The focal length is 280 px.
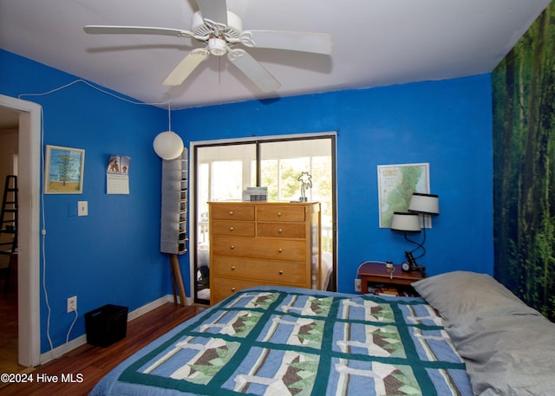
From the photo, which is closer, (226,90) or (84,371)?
(84,371)

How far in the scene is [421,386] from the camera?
1070 mm

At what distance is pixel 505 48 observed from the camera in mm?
2131

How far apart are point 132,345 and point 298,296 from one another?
68.7 inches

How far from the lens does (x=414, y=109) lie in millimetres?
2775

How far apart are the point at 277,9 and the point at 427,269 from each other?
255cm

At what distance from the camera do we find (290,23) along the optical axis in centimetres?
180

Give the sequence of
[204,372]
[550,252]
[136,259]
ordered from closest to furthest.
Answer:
[204,372]
[550,252]
[136,259]

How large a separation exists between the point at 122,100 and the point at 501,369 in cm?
365

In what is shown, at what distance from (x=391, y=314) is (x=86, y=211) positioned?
9.08ft

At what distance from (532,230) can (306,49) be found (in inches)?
74.3

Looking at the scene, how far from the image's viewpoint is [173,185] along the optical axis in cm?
344

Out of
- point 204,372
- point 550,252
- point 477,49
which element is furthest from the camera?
point 477,49

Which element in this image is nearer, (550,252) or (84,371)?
(550,252)

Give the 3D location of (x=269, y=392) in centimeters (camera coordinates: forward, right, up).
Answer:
(106, -3, -73)

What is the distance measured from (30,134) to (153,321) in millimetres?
2146

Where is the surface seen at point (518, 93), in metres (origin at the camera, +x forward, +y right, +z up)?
(2.07, 1.77, 0.77)

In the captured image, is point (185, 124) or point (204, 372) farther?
point (185, 124)

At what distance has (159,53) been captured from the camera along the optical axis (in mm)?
2176

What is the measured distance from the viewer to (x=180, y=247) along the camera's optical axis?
3467 millimetres

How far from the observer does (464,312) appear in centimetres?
149

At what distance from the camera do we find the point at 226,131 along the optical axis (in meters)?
3.46

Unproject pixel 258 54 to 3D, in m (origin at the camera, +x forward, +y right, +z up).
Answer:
(2.20, -0.15, 1.12)
